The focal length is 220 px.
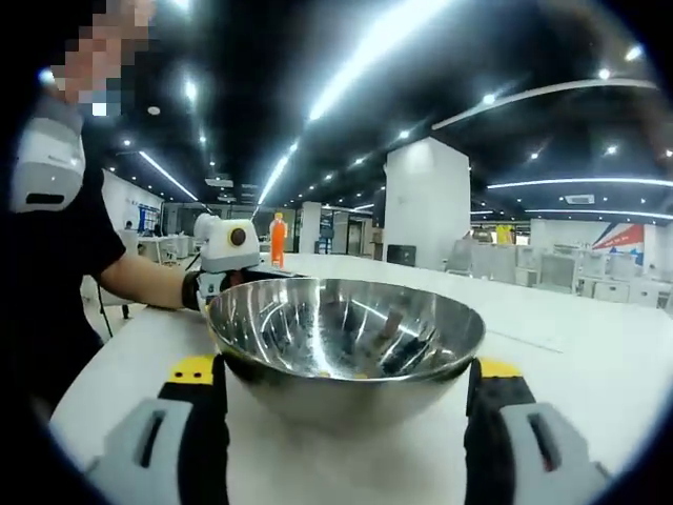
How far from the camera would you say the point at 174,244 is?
522.1 cm

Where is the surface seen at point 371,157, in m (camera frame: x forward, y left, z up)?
(4.075, -0.500, 1.911)

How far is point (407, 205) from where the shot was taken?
3.286m

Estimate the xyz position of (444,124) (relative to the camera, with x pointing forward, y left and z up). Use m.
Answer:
(2.602, -1.423, 1.882)

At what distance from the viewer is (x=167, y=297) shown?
28.3 centimetres

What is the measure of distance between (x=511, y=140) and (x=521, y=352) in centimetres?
387.0

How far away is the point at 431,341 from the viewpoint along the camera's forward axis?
0.167 metres

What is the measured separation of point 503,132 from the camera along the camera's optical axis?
238.5 centimetres

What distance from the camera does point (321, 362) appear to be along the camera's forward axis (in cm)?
17.9

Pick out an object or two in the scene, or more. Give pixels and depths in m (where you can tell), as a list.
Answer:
- orange bottle (278, 237): 0.860 m
- black shirt (57, 263)

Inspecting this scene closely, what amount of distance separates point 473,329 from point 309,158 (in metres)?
4.832

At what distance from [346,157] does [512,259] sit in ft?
11.947

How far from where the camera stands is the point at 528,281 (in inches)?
62.35

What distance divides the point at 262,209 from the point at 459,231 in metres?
5.075

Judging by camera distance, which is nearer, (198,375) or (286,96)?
(198,375)

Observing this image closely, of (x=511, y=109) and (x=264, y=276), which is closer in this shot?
(x=264, y=276)

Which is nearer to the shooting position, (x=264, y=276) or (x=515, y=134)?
(x=264, y=276)

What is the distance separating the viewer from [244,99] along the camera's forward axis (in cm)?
242.9
